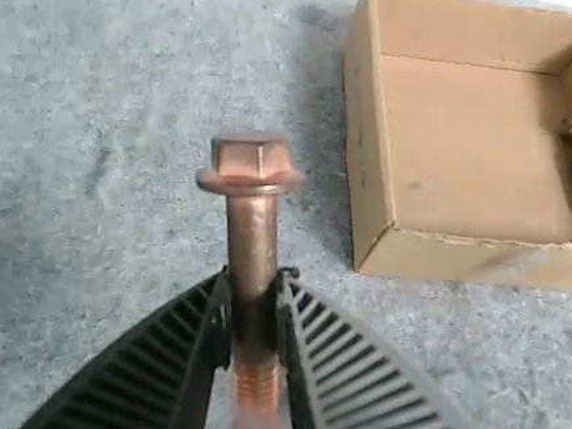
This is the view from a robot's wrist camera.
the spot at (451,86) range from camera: 0.35 meters
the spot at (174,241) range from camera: 0.28 meters
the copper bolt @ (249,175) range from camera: 0.11 meters
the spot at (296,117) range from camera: 0.33 meters
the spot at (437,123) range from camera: 0.34 meters
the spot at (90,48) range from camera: 0.33 meters
